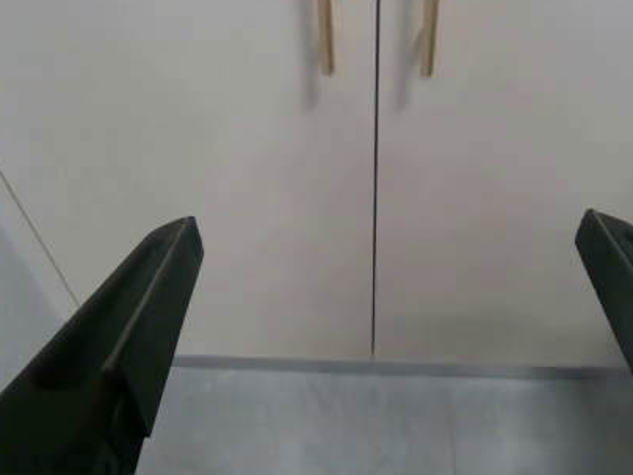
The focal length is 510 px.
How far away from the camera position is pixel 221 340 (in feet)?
2.288

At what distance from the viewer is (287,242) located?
56.8cm

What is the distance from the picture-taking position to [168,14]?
41.5 cm

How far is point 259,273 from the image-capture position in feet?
1.980

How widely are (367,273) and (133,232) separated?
0.264m

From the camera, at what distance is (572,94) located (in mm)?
428

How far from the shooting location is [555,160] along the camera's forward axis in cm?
47.3

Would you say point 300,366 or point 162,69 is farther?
point 300,366

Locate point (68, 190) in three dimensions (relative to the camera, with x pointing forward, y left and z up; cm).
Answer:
(55.2, 25.9, 4.9)

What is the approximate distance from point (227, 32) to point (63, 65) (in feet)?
0.496

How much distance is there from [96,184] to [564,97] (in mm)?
458

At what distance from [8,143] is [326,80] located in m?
0.323

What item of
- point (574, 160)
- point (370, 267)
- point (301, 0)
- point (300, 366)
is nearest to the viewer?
point (301, 0)

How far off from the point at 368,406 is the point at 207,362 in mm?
267

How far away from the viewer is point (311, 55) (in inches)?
16.77

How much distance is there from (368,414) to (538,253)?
1.199 ft

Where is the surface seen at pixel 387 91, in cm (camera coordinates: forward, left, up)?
(44.1, -6.1, 12.5)

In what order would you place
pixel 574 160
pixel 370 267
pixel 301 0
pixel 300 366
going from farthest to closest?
pixel 300 366, pixel 370 267, pixel 574 160, pixel 301 0

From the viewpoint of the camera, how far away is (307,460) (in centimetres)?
72.1

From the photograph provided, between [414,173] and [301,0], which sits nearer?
[301,0]

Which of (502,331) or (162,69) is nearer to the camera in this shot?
(162,69)

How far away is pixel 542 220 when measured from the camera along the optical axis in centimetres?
52.2

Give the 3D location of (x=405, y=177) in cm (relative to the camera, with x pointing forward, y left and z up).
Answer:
(50.0, -8.6, 5.8)
